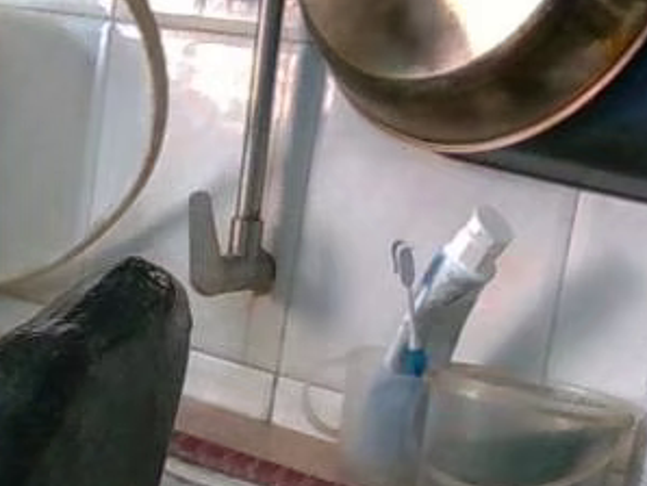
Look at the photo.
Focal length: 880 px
the surface at (x=491, y=239) depth from viewpoint: 18.0 inches
depth at the surface at (x=559, y=424): 16.6 inches
closest between the surface at (x=602, y=352) and the surface at (x=27, y=92): The surface at (x=602, y=352)
direct distance the surface at (x=491, y=239)–the surface at (x=602, y=352): 4.5 inches
the surface at (x=559, y=424)–the surface at (x=27, y=92) distance: 19.6 inches
